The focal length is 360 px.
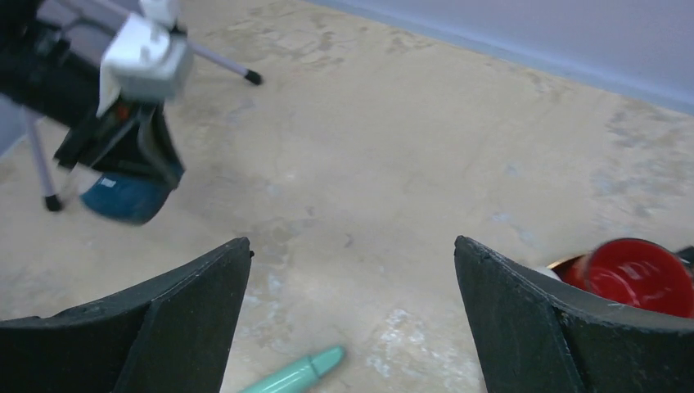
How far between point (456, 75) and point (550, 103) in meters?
0.141

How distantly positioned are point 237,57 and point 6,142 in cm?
46.0

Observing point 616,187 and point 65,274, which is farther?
point 65,274

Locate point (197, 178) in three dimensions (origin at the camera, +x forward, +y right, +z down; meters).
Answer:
(0.538, -0.237, -0.035)

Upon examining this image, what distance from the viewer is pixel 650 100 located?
1.583 ft

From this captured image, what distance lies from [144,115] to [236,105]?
331 mm

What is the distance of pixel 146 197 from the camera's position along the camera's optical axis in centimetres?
34.5

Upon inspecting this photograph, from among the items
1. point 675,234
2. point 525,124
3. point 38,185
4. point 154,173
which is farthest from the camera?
point 38,185

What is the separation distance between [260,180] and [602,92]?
1.651 ft

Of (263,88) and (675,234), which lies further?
(263,88)

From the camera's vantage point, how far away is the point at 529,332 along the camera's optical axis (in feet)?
0.280

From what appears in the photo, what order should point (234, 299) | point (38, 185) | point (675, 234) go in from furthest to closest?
point (38, 185)
point (675, 234)
point (234, 299)

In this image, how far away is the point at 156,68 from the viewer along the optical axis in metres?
0.228

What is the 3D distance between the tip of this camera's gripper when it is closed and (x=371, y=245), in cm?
30.8

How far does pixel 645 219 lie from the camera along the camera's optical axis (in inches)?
16.40

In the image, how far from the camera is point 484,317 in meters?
0.115

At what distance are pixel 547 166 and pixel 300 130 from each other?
35.2cm

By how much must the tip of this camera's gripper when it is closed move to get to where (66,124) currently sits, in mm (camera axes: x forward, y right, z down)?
(124, -220, -85)

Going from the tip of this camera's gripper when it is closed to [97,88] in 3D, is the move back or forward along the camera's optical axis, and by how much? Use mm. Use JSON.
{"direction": "forward", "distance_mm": 118}

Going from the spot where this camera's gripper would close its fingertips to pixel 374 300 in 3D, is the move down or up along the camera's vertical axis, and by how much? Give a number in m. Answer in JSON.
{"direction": "down", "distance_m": 0.092}

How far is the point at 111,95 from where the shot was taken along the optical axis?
25.0 cm

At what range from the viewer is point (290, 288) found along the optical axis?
1.461ft

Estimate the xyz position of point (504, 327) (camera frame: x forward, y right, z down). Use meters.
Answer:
(0.099, 0.042, 0.036)

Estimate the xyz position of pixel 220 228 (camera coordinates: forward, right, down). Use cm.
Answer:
(49.7, -18.6, 3.7)

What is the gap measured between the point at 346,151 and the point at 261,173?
0.426ft

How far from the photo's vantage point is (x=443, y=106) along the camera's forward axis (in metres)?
0.526

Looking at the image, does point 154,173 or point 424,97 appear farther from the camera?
point 424,97
